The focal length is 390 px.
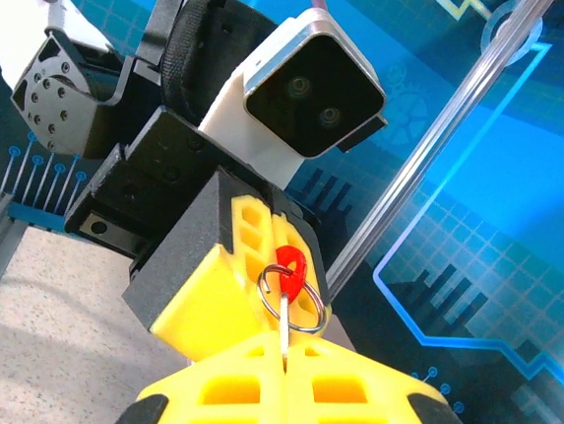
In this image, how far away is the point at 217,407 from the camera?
0.199 feet

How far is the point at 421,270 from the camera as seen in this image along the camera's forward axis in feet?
2.691

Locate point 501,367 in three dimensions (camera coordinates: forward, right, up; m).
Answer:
(0.627, 0.358, -0.253)

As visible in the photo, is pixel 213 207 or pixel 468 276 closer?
pixel 213 207

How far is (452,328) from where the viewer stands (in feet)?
2.362

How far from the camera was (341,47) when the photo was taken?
5.29 inches

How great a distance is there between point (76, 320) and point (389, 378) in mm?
579

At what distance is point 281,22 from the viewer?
2.219ft

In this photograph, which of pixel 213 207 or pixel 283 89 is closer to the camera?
pixel 213 207

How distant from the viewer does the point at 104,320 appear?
0.568 meters

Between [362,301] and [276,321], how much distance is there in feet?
2.822

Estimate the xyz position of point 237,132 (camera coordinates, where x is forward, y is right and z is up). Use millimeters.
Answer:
(161, -19, 33)

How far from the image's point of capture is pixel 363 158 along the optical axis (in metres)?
0.872

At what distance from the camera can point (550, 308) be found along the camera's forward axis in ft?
1.971

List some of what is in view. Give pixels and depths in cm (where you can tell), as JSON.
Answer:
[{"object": "red tag", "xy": [288, 261], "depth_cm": 13.1}, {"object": "key", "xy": [285, 325], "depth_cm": 8.7}, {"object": "keyring", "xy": [291, 299]}]

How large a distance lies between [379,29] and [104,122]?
25.95 inches

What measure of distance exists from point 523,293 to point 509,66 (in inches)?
18.95
